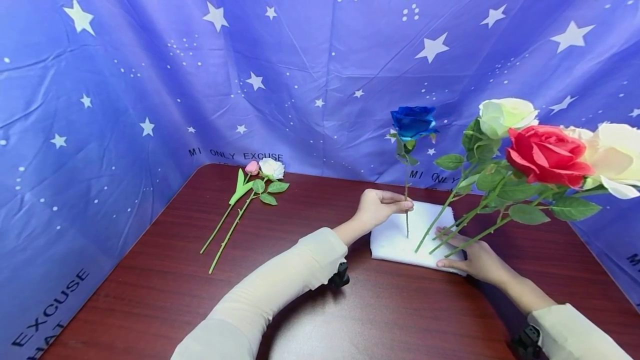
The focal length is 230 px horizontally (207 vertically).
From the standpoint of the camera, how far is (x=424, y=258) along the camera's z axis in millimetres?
485

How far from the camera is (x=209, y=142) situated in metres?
0.642

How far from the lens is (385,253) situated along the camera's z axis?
19.34 inches

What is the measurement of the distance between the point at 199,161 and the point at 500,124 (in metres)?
0.710

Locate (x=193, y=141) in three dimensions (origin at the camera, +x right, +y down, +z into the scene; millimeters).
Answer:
(-340, -117, 642)

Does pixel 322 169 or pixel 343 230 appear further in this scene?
pixel 322 169

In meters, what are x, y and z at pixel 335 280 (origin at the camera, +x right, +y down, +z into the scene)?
(0.031, 0.187, 0.390)

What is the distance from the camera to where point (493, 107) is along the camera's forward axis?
0.331 metres

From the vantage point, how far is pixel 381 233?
0.515m

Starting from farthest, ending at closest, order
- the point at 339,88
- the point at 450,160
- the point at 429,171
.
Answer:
the point at 429,171 → the point at 339,88 → the point at 450,160

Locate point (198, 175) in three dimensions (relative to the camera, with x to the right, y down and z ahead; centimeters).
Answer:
(-34.5, -1.4, 67.7)

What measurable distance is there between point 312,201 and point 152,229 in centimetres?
37.9

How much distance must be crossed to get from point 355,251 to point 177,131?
0.541 m

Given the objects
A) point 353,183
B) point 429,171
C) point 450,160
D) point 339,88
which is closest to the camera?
point 450,160

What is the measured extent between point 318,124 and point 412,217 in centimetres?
32.8

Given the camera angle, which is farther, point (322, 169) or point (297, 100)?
point (322, 169)

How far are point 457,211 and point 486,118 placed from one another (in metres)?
0.317

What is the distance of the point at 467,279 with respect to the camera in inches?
18.41

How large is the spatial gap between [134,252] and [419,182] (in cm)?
70.7

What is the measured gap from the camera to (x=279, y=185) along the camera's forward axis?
639 mm

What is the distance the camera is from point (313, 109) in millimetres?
504

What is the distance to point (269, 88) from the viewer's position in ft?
1.661

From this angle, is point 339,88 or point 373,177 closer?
point 339,88
